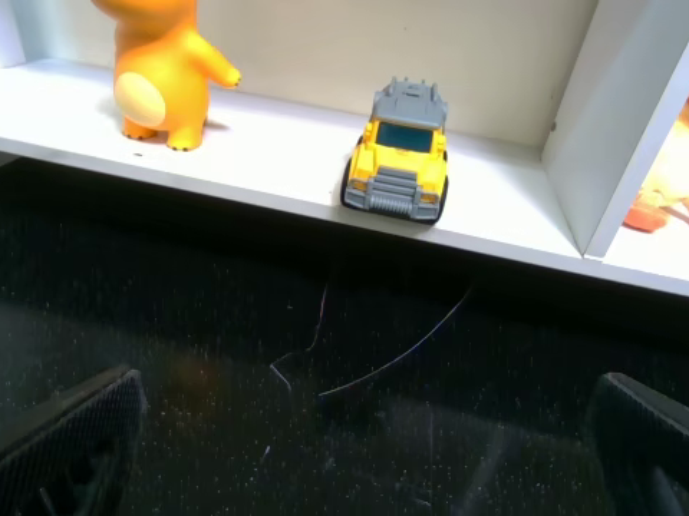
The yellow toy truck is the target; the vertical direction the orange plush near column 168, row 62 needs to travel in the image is down.
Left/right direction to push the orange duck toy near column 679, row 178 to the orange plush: left.
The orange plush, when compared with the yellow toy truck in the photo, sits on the left.
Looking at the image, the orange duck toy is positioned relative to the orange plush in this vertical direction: down.
